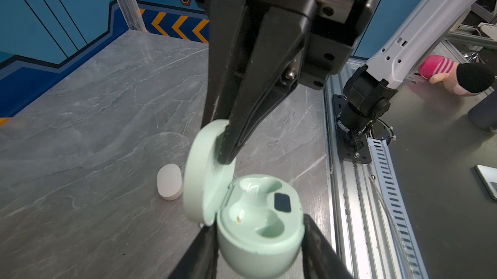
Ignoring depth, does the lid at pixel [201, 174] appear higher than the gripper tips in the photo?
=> Yes.
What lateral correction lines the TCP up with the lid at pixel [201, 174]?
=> Maybe 0.02 meters left.
